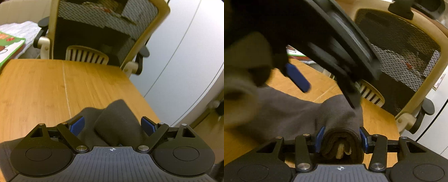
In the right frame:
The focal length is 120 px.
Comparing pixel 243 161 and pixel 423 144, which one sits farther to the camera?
pixel 423 144

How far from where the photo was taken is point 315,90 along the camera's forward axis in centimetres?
33.8

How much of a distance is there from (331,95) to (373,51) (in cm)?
29.3

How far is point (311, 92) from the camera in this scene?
317 millimetres

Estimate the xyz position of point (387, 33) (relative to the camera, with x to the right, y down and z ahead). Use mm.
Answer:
(193, -220, 408)

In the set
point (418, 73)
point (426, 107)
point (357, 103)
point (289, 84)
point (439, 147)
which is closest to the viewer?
point (357, 103)

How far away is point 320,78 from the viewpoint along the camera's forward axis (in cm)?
43.3

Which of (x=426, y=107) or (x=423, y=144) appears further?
(x=423, y=144)

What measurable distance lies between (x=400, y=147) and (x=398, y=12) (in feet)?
1.383

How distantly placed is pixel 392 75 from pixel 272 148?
0.471 meters

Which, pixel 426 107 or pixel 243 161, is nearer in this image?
pixel 243 161

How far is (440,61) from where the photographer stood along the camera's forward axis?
0.304m

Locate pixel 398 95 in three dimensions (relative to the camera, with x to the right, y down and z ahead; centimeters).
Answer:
(24.5, 1.2, 44.9)

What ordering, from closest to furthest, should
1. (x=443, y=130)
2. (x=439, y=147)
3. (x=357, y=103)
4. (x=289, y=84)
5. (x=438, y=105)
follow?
(x=357, y=103)
(x=289, y=84)
(x=439, y=147)
(x=443, y=130)
(x=438, y=105)

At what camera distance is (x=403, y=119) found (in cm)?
42.4

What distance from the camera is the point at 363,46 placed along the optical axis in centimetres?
7.0

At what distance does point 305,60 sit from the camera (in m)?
0.595

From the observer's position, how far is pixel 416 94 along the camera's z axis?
1.330 feet

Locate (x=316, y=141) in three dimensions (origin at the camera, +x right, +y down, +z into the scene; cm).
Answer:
(-1.6, 4.1, 9.5)

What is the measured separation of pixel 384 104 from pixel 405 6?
38.7 centimetres

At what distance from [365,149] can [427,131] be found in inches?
40.76

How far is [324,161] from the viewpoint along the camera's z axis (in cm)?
12.5

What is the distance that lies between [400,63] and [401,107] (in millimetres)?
173
